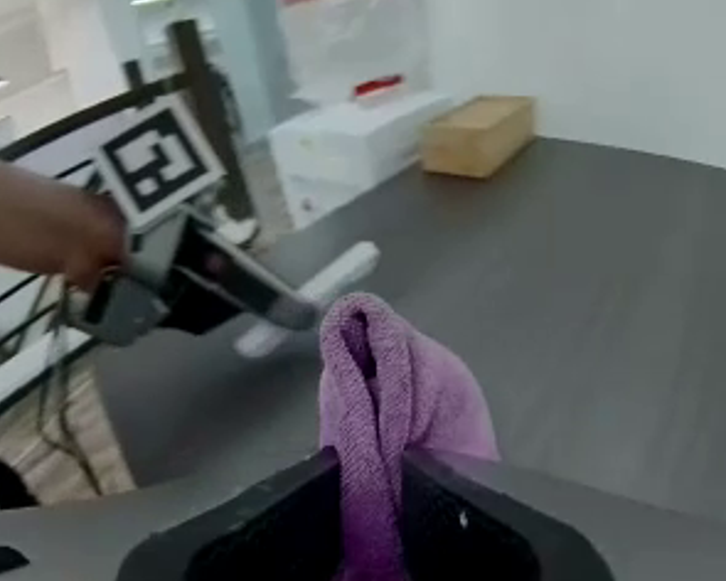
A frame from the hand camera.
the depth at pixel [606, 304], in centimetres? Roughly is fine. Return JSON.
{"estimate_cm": 29}
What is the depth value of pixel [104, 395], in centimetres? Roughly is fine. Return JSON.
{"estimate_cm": 32}
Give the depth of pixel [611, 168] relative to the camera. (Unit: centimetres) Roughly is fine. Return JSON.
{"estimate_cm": 49}
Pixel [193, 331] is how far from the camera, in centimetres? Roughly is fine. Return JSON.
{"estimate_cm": 29}
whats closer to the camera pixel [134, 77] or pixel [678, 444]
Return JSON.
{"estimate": "pixel [678, 444]"}
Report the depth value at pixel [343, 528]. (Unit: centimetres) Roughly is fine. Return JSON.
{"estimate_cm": 10}
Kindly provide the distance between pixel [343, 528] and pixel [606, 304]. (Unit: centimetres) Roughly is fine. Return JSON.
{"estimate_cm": 30}
